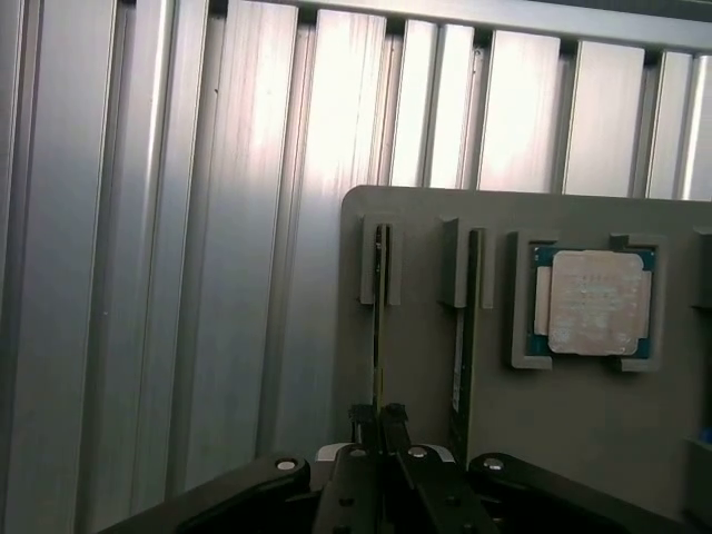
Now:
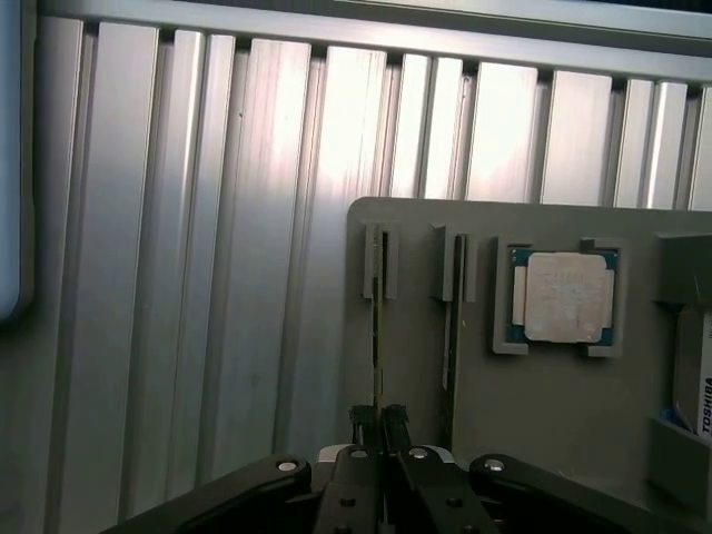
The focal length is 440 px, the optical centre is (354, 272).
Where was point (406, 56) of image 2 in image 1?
[409, 22]
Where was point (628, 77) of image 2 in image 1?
[663, 49]
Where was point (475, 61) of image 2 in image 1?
[488, 30]
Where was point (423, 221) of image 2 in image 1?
[430, 214]
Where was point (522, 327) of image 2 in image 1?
[545, 337]
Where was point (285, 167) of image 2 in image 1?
[268, 150]
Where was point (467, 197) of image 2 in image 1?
[479, 187]
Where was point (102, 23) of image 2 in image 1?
out of view
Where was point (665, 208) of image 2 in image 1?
[705, 200]
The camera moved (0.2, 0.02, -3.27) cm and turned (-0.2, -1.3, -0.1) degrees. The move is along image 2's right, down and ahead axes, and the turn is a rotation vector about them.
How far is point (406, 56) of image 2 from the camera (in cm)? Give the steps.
Same point in image 1: (409, 22)
Lens distortion: small
With the camera's turn undone = (409, 22) rotated by (0.2, 1.3, 0.1) degrees = (420, 19)
Parallax in y = 19 - 56 = -37 px
Pixels from centre = 19 - 272 = -253 px
Depth = (focal length * move down - pixels from centre * move ahead) / parallax = (440 * 0.02 - (-253) * (-3.27)) / (-37) = (8.8 - 827.31) / (-37) = -818.51 / (-37) = 22.1 cm
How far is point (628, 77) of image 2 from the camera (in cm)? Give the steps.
Same point in image 1: (663, 49)
Lens distortion: small
With the camera's turn undone = (663, 49) rotated by (0.2, 1.3, 0.1) degrees = (679, 44)
Parallax in x = 679 - 628 = 51 px
Pixels from centre = 679 - 354 = 325 px
Depth = (focal length * move right - pixels from centre * move ahead) / parallax = (440 * 0.2 - 325 * (-3.27)) / 51 = (88 - (-1062.75)) / 51 = 1150.75 / 51 = 22.6 cm
